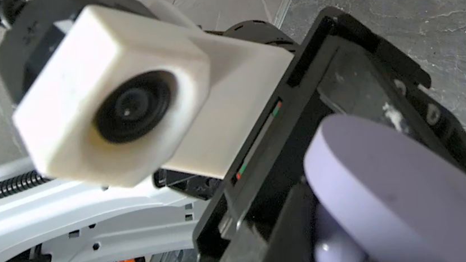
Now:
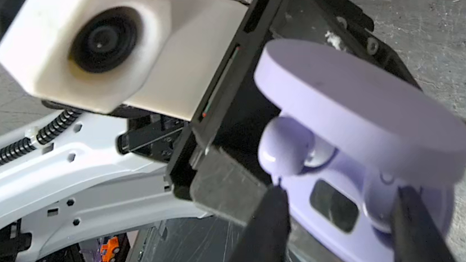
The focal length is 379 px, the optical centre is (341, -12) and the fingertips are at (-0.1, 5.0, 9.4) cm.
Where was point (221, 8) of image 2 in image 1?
[264, 57]
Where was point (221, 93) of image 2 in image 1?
[259, 155]
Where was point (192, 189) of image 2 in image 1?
out of view
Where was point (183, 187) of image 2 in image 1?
[210, 259]
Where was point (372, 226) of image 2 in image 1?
out of view
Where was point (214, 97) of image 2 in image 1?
[251, 158]
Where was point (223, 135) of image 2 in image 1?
[258, 207]
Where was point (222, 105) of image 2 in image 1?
[260, 170]
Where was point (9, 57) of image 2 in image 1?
[25, 125]
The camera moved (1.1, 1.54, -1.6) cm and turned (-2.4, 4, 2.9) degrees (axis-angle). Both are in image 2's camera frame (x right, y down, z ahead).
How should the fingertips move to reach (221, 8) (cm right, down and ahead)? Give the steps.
Match in image 1: (264, 57)
Lens distortion: small
Corrected for the turn = (264, 57) rotated by (2.4, -4, -2.9) degrees = (240, 46)
Disparity in y = 46 - 8 = 38 px
Pixels from centre = 46 - (-12) = 58 px
Depth = (focal length * move down - pixels from centre * move ahead) / disparity = (379 * 1.54 - 58 * (-1.6)) / 38 = (583.66 - (-92.8)) / 38 = 676.46 / 38 = 17.8 cm
Right of the camera = (x - centre x) * depth / focal length = (221 - 341) * 17.8 / 379 = -5.6 cm
Down from the camera = (y - centre y) * depth / focal length = (8 - (-12)) * 17.8 / 379 = 0.9 cm
From the fingertips = (right, down, depth) - fingertips = (-5.6, 0.9, 17.8) - (-0.1, 5.0, 9.4) = (-5.5, -4.1, 8.4) cm
Is that point where the fingertips would close? no
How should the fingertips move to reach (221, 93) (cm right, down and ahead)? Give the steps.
Match in image 1: (259, 155)
Lens distortion: small
Corrected for the turn = (259, 155) rotated by (2.4, -4, -2.9) degrees = (241, 144)
Disparity in y = 144 - 93 = 51 px
Pixels from centre = 144 - (-12) = 156 px
Depth = (focal length * move down - pixels from centre * move ahead) / disparity = (379 * 1.54 - 156 * (-1.6)) / 51 = (583.66 - (-249.6)) / 51 = 833.26 / 51 = 16.3 cm
Right of the camera: about -5.2 cm
Down from the camera: about 4.3 cm
From the fingertips = (right, down, depth) - fingertips = (-5.2, 4.3, 16.3) - (-0.1, 5.0, 9.4) = (-5.1, -0.7, 6.9) cm
Is that point where the fingertips would close? no
